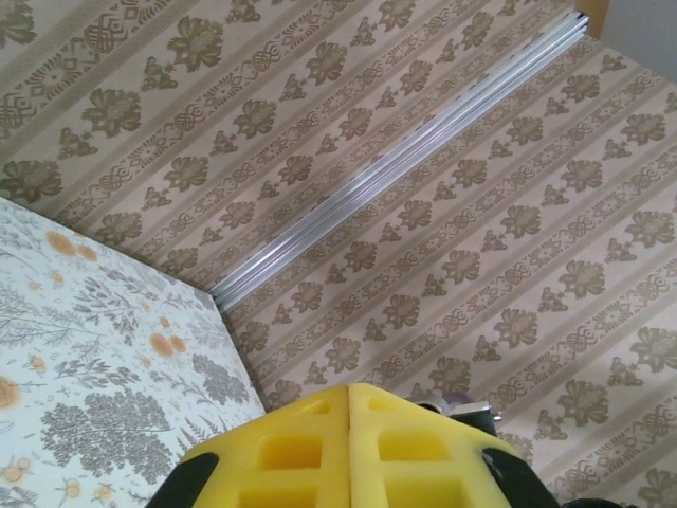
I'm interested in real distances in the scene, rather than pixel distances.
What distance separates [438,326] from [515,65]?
55.7cm

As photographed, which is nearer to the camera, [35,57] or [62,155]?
[35,57]

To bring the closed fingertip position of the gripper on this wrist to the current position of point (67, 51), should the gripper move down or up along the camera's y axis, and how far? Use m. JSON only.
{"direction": "up", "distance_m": 0.253}

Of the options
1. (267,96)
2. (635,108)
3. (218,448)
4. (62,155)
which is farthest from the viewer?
(635,108)

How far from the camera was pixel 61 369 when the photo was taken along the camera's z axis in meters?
0.39

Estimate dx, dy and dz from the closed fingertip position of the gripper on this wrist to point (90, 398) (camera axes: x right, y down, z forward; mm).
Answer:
(-248, 106, 306)

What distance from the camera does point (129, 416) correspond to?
0.43m

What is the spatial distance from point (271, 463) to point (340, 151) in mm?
738

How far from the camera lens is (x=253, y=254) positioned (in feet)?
2.83

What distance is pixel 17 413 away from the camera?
1.077 feet

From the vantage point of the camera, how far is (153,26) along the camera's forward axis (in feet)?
1.53

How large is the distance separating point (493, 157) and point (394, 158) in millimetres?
195

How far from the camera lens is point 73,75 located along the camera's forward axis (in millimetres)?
458

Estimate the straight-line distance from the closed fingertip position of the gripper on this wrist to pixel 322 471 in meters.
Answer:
0.03

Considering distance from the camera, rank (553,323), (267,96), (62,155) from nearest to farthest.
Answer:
1. (62,155)
2. (267,96)
3. (553,323)

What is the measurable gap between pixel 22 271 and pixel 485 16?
31.00 inches

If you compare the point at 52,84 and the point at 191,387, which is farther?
the point at 191,387

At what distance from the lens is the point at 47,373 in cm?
37.7

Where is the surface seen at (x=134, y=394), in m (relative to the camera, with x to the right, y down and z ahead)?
(-0.232, 0.156, 0.458)

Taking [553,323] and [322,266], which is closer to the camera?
[553,323]

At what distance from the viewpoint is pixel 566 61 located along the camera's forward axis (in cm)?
82.9

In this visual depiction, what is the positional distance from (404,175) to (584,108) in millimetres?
361

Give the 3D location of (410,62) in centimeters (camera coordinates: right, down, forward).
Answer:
(11.9, -33.0, 70.7)

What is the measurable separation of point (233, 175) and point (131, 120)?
0.603 feet

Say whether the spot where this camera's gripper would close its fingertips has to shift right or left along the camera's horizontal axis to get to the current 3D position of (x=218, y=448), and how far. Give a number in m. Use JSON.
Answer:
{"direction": "left", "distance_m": 0.022}

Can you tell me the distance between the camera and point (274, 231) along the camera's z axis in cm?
84.5

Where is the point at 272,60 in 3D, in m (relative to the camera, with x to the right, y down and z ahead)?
(-0.098, -0.271, 0.573)
